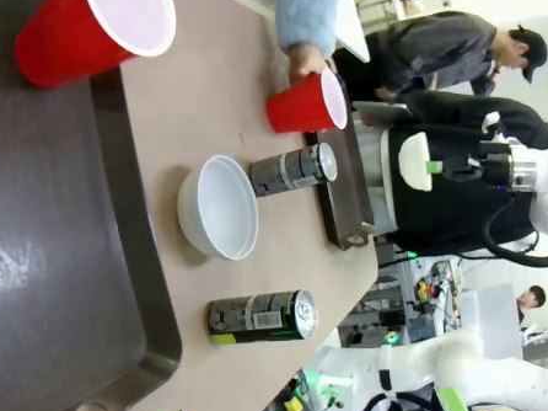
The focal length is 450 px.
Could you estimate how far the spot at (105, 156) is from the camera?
approximately 38.3 cm
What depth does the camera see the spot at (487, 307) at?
approximately 246.9 cm
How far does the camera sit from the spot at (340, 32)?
approximately 134.8 cm
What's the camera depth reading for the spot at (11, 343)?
approximately 27.2 cm
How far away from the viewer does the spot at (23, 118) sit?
approximately 31.4 cm
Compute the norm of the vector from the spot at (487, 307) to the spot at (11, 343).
approximately 270.7 cm
